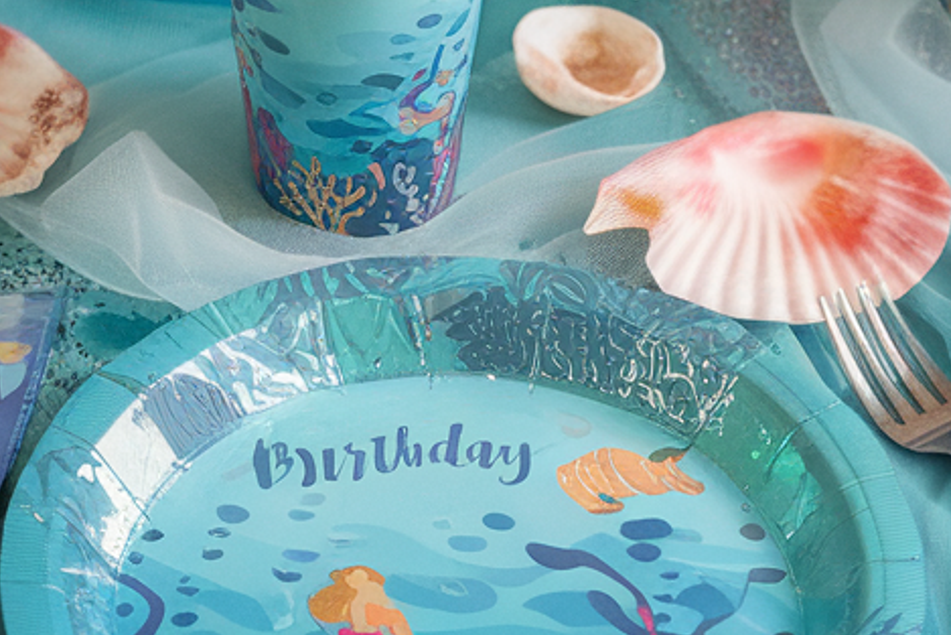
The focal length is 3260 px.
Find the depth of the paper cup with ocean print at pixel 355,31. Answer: About 83.2 centimetres
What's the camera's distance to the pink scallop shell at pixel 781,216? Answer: About 85.9 centimetres
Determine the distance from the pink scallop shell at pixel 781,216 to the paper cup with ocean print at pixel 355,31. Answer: About 12.5 centimetres
